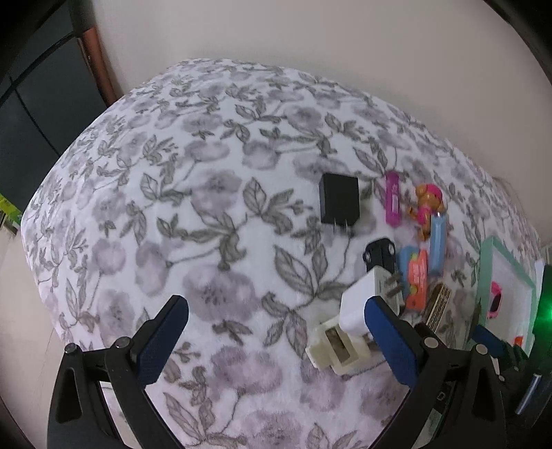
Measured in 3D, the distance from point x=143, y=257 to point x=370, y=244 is 10 in.
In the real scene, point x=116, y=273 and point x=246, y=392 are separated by 8 in, point to point.
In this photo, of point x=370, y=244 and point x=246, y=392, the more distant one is point x=370, y=244.
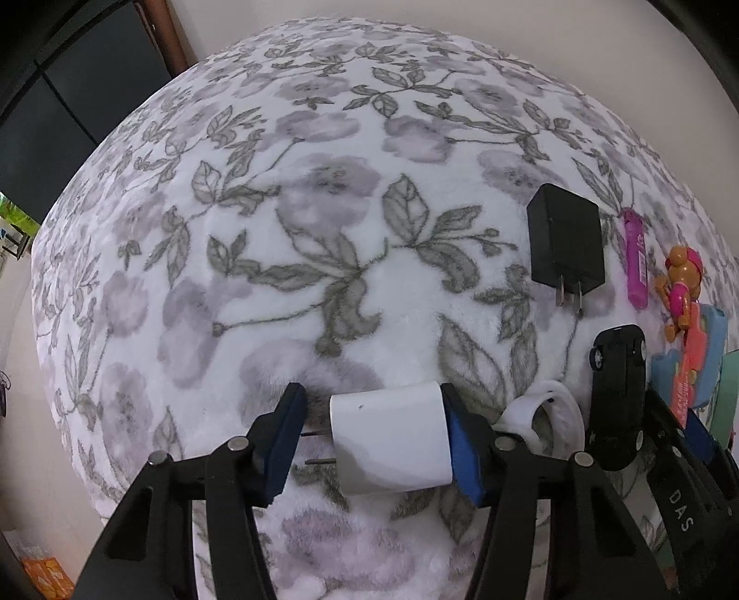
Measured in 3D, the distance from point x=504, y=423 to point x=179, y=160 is 12 in.
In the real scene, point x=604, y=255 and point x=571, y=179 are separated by 3 in, point to point.
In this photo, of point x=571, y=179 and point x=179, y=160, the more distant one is point x=179, y=160.
